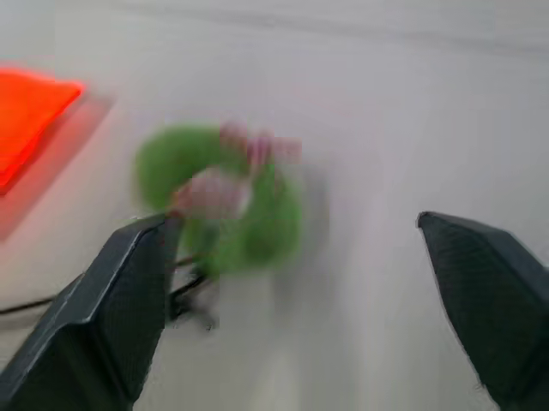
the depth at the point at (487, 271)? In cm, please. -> From the viewpoint of this photo, the point at (487, 271) is 7.1 cm away.
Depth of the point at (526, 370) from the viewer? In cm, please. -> The point at (526, 370) appears at a camera distance of 6.2 cm.
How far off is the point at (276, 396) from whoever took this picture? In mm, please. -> The distance from the camera to the point at (276, 396) is 127 mm.
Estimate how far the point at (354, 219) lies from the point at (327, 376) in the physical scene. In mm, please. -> The estimated distance from the point at (354, 219) to the point at (327, 376) is 70 mm.
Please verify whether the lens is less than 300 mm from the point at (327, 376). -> Yes.
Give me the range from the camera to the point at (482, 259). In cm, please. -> In this image, the depth of the point at (482, 259) is roughly 7.3 cm.
